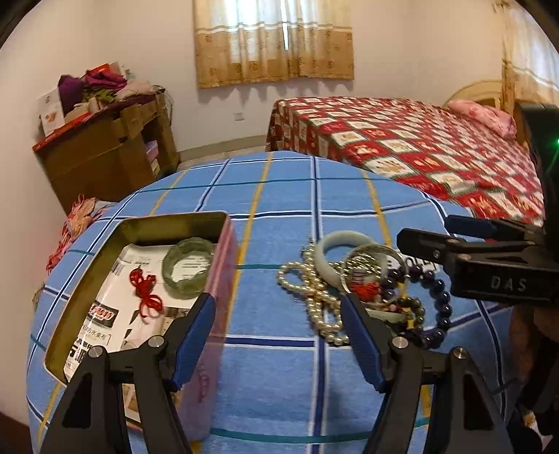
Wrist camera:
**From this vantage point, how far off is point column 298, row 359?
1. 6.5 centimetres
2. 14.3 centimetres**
2

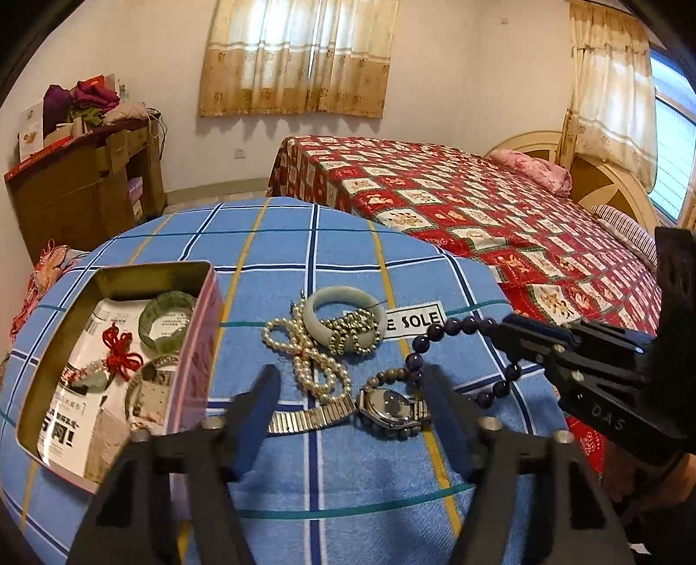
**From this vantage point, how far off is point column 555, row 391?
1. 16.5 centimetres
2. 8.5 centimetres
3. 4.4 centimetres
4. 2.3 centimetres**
1

